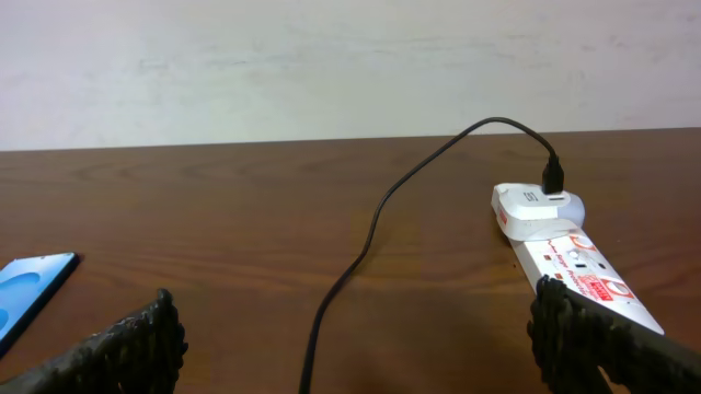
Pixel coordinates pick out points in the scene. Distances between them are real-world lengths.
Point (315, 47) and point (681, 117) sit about 59.1 centimeters from each other.
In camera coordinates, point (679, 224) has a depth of 36.9 centimeters.
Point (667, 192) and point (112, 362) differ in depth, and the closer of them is point (112, 362).
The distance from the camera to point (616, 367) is 6.4 centimeters.
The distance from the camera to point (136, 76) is 60.5 centimeters.
